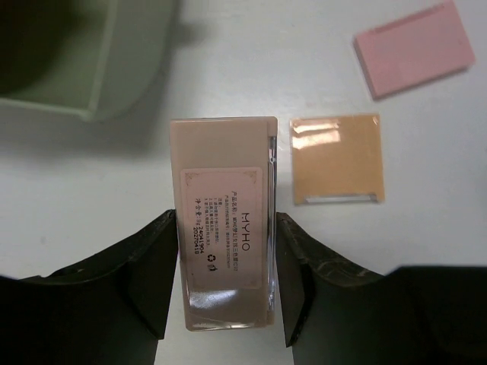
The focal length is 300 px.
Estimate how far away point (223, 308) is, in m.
0.141
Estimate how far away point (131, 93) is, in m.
0.198
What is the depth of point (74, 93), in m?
0.275
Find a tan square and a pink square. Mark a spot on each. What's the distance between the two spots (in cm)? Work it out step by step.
Tan square: at (337, 151), depth ≈ 23.1 cm
Pink square: at (421, 47), depth ≈ 22.7 cm
Gap in the image plane ≈ 10.3 cm
Depth gap = 23.1 - 22.7 = 0.4 cm
Total distance = √(gap in the image plane² + depth gap²) = √(10.3² + 0.4²) = 10.3 cm
